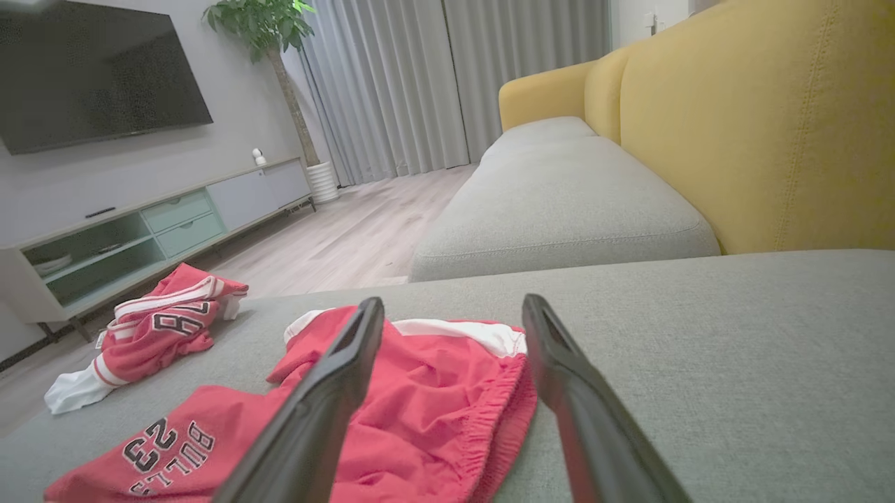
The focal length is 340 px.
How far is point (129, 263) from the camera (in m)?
1.824
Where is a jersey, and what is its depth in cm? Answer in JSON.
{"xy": [153, 328], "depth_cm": 40.6}
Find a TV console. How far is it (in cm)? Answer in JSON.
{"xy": [140, 231], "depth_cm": 188.2}
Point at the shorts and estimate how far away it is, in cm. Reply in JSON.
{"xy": [420, 412], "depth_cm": 22.5}
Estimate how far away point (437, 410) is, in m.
0.228
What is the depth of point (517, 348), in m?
0.256
